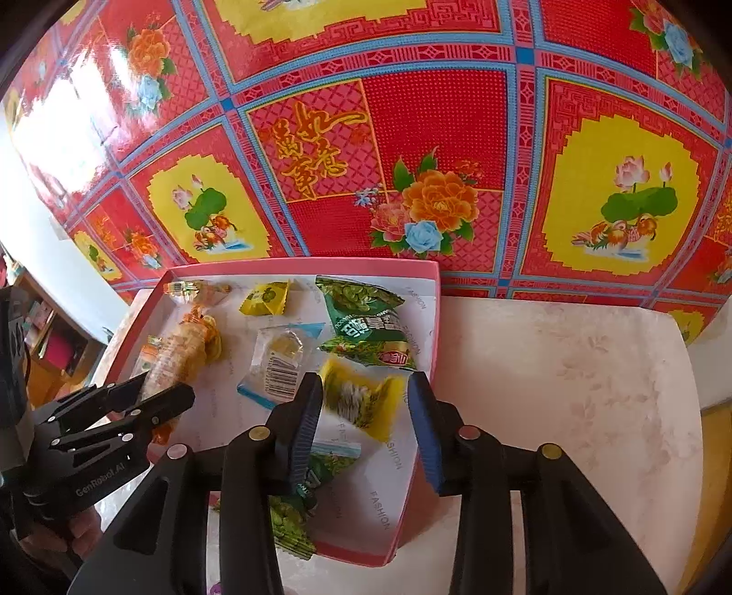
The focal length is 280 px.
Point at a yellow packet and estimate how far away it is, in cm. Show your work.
Position in the image: (268, 298)
Endpoints: (264, 283), (265, 315)
Apparent size = sqrt((265 - 264)^2 + (315 - 283)^2) = 32 px
Actual size: about 2.5 cm
Distance = focal length * actual size / apparent size = 280 * 2.5 / 32 = 21.9 cm
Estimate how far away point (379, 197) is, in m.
0.150
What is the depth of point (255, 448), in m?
0.068
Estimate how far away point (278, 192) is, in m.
0.158
